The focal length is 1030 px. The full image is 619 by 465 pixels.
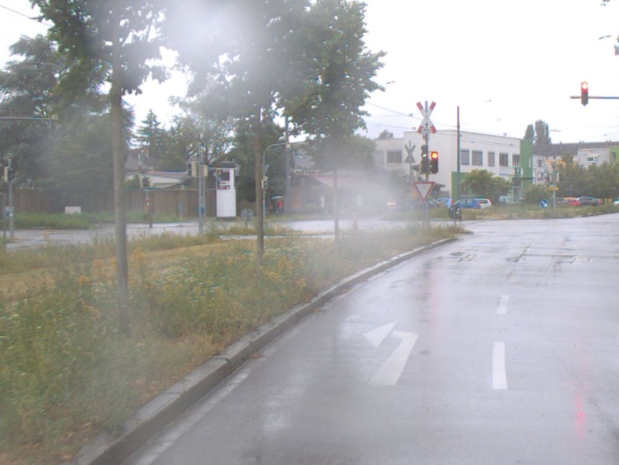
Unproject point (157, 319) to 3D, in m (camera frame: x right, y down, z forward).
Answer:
(-1.45, 0.80, 10.05)

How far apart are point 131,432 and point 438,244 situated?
28118mm

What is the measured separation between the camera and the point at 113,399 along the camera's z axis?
6831 mm

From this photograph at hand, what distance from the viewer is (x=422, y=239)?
32.5m

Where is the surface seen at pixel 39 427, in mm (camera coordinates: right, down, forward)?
(-1559, 1073, 6113)

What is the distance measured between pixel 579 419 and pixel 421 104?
35.0 meters

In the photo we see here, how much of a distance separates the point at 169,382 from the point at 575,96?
3514 centimetres

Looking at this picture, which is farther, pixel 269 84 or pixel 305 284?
pixel 269 84

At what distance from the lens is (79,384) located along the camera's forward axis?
7251mm

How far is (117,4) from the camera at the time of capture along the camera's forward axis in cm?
1018

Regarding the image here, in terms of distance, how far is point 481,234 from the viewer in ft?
134

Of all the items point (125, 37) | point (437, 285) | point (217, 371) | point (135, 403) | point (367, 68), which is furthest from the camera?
point (437, 285)

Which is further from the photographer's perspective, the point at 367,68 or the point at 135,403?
the point at 367,68

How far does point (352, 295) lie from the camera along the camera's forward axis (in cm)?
1645

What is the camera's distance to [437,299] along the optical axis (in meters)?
36.9

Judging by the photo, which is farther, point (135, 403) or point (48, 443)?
point (135, 403)

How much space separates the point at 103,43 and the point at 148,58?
0.54 metres

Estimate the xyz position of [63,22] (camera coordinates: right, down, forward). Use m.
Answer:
(-2.40, -1.96, 10.19)

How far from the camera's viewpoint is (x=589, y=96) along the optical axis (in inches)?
1588

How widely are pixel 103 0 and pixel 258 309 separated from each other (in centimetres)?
356

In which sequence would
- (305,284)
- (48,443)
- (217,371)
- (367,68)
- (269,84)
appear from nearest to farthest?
(48,443) < (217,371) < (305,284) < (269,84) < (367,68)

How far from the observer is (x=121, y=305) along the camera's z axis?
10.4 m

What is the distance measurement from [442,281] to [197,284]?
82.6 feet
